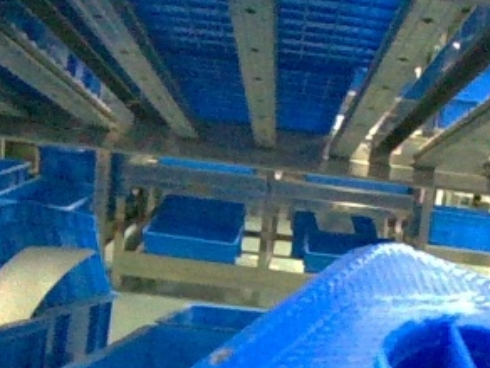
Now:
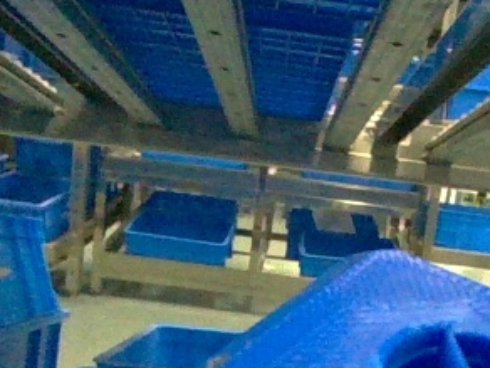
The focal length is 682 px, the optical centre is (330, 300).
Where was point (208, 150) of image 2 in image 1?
[236, 158]
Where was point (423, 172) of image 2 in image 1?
[412, 177]
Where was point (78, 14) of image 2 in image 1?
[157, 62]
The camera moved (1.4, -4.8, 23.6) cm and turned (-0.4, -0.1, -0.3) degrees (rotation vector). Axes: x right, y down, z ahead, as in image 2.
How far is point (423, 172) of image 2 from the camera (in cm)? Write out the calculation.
Same point in image 1: (412, 177)
Lens distortion: small
Without the rotation = (412, 177) rotated by (0.4, 0.1, 0.3) degrees = (414, 172)
Disparity in x = 414 − 423 = -9 px, too small to triangulate
Depth ≈ 111.4 cm
